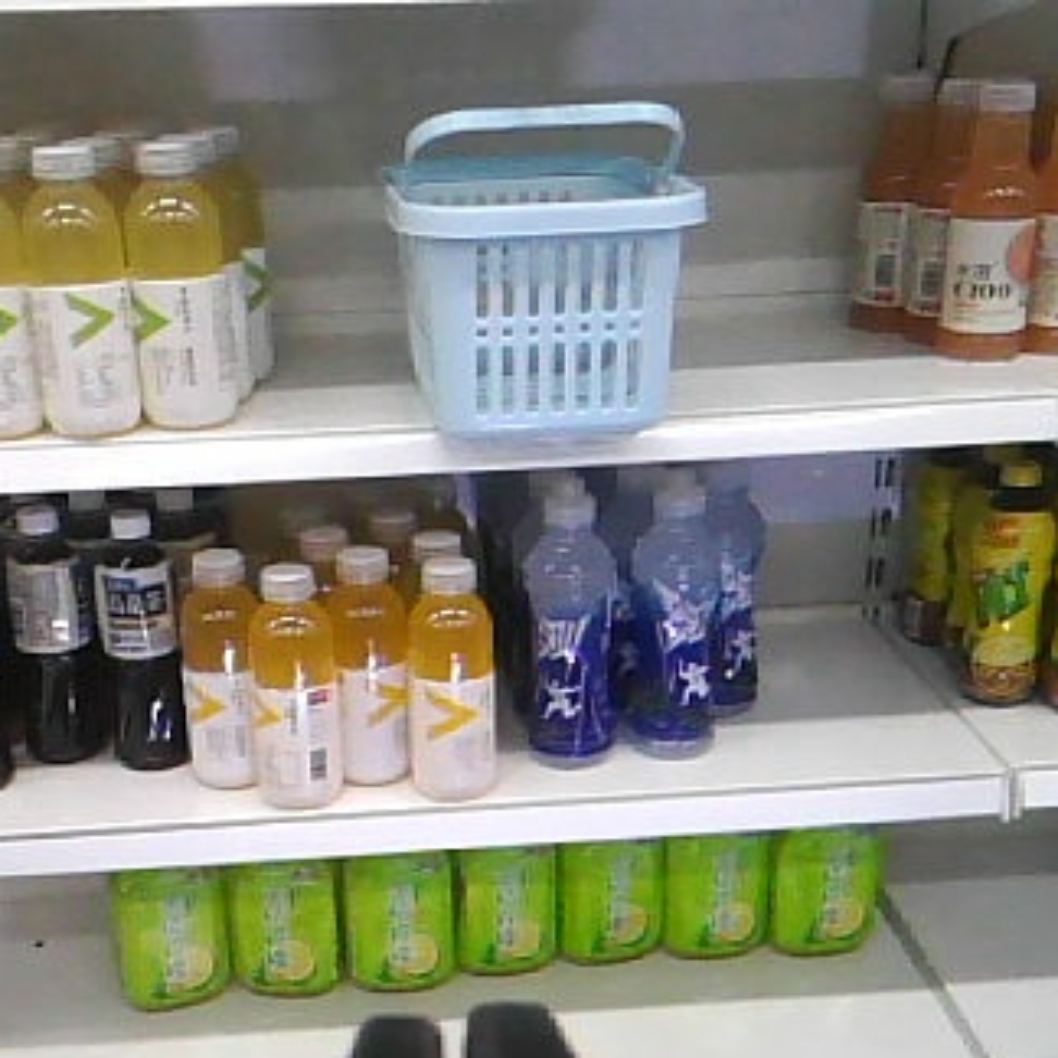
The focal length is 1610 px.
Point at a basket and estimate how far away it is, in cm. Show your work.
Position in the image: (540, 259)
Edge pixels: (406, 277), (676, 265)
Span in the image = √((676 - 406)² + (277 - 265)²) = 270 px
Actual span ≈ 16.1 cm
Depth = focal length · actual span / span in the image = 1610 · 16.1 / 270 = 96.0 cm
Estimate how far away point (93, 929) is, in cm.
149.6
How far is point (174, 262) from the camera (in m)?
1.015
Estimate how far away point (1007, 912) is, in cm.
156.9
